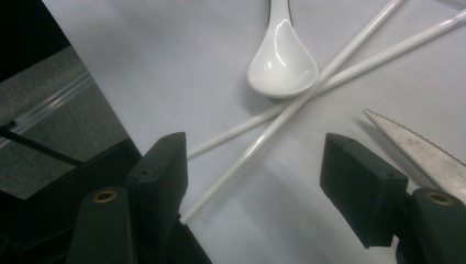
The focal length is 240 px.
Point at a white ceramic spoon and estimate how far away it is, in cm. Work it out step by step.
Location: (284, 69)
Opposite edges: (261, 43), (314, 60)
Apparent size = sqrt((314 - 261)^2 + (60 - 43)^2) = 56 px
Real size ≈ 3.8 cm
Distance from the camera = focal length * real size / apparent size = 240 * 3.8 / 56 = 16.3 cm
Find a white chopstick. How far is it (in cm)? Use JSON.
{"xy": [339, 59], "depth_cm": 16.0}
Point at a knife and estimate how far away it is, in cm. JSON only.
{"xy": [444, 167], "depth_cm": 11.5}
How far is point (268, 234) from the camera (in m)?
0.12
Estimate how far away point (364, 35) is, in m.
0.17
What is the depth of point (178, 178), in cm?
8.6
